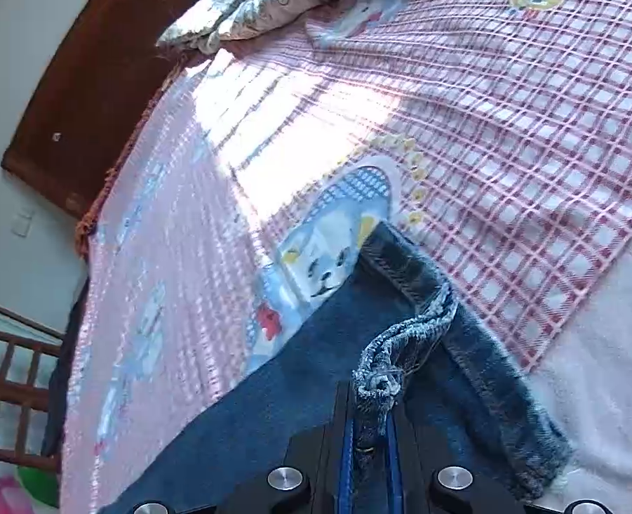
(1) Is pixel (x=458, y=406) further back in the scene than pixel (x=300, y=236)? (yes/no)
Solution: No
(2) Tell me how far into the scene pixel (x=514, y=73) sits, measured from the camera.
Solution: Approximately 0.208 m
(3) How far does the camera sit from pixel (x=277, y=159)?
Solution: Approximately 0.423 m
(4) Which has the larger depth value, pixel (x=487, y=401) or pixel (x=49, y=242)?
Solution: Pixel (x=49, y=242)
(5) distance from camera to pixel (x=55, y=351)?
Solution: Approximately 1.722 m
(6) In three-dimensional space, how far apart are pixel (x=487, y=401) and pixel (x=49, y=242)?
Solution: Approximately 2.297 m
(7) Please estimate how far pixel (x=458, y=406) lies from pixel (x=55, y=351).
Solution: Approximately 2.057 m
